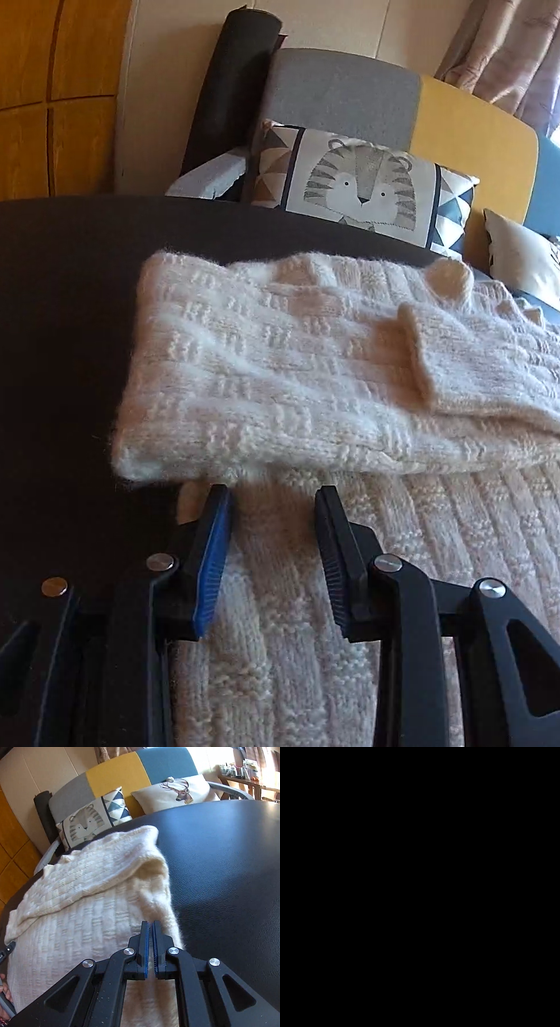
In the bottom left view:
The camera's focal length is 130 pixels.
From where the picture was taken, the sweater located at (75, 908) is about 19.5 cm away.
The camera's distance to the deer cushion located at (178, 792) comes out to 63.0 cm.
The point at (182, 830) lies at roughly 26.1 cm from the camera.
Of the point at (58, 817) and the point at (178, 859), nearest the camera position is the point at (178, 859).
